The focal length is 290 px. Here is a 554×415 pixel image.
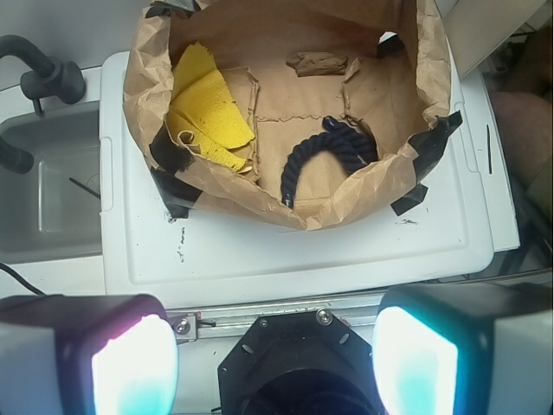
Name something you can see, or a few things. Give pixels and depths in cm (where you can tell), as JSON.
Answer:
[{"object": "grey sink", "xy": [47, 186], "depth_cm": 37.0}, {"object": "black tap", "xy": [43, 78], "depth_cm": 32.6}, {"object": "blue rope", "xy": [321, 143]}]

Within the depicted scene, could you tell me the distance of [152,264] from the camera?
0.292 metres

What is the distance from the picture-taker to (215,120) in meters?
0.293

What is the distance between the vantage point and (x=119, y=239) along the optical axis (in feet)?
0.971

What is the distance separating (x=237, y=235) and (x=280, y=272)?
5.8 centimetres

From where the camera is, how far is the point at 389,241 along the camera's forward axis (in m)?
0.295

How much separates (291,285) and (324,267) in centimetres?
3.8

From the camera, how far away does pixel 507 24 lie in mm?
202

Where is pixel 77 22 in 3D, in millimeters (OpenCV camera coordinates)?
(-215, -220, 303)

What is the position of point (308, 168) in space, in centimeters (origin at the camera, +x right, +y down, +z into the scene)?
(4.7, -4.5, 29.6)

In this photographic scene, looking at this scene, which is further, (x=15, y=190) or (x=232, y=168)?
(x=15, y=190)

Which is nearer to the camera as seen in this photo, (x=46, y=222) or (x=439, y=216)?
(x=439, y=216)

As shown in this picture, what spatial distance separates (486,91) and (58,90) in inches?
20.57

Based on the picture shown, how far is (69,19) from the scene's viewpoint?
29.8 centimetres

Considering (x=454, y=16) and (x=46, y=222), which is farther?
(x=46, y=222)

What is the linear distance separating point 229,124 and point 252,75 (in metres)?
0.062

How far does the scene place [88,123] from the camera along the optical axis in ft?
1.191

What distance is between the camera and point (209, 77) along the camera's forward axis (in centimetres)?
27.8
